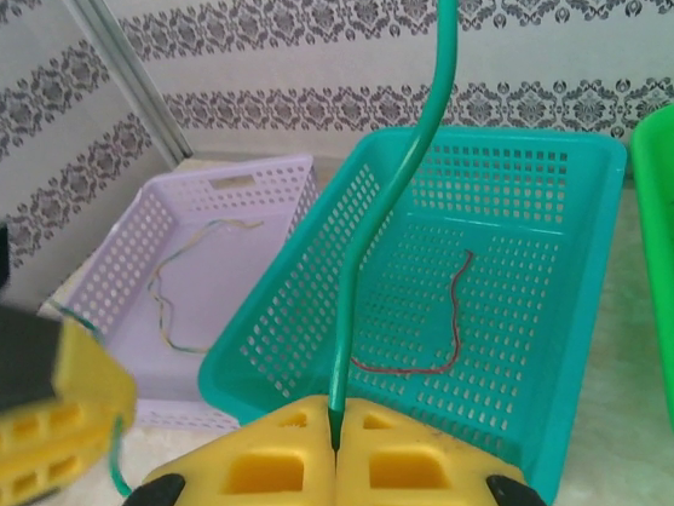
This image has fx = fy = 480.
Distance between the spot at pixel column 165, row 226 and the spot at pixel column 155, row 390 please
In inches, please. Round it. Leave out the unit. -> 10
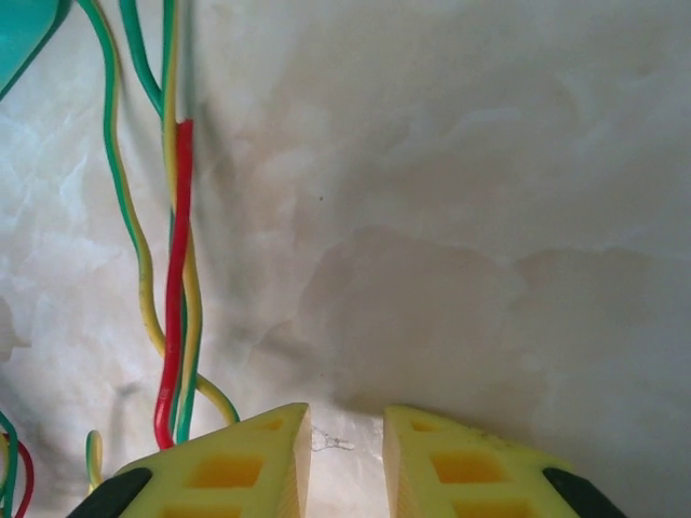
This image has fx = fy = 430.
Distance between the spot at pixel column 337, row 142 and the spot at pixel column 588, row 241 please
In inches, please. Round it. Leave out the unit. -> 2
